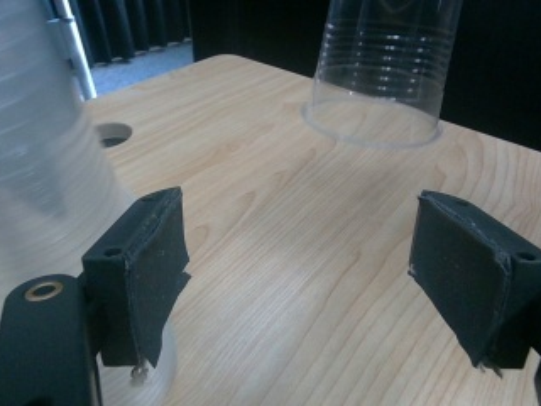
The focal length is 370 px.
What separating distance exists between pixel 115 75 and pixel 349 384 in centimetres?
209.1

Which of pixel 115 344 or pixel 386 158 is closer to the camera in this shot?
pixel 115 344

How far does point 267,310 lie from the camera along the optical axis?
20.5 cm

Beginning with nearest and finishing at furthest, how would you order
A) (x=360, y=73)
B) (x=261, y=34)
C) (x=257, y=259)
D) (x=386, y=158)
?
(x=360, y=73)
(x=257, y=259)
(x=386, y=158)
(x=261, y=34)

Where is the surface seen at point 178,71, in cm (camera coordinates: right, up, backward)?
(-12.0, 17.0, -47.2)

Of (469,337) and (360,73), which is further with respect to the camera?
(360,73)

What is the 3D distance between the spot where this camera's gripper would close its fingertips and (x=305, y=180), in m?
0.191

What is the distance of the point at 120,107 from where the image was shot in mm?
392

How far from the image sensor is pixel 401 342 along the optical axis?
0.193 m

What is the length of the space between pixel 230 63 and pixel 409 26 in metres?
0.387

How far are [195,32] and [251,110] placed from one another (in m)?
1.071

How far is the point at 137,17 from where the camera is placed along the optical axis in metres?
2.027

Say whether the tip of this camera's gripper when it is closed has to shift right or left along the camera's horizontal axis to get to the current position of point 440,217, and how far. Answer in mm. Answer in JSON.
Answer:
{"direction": "right", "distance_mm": 34}

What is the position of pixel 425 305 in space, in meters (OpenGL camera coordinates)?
(0.089, -0.059, -0.212)

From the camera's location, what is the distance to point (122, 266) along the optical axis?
0.219 ft

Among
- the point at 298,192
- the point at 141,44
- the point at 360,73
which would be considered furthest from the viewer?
the point at 141,44

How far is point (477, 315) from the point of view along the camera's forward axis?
3.05 inches

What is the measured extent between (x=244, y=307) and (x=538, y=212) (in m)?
0.235

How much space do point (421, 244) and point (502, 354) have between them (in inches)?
1.29

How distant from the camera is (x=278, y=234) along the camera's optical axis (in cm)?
25.2

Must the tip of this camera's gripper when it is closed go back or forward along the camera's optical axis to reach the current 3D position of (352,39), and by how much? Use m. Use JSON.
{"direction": "forward", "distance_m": 0.041}

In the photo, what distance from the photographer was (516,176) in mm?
314

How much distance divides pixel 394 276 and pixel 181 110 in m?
0.278

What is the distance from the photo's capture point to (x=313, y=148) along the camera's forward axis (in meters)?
0.339

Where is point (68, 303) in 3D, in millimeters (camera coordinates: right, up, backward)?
(-35, -17, -62)

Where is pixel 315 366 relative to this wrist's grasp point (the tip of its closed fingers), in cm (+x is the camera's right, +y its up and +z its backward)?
(1.4, -7.4, -6.9)

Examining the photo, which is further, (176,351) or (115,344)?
(176,351)
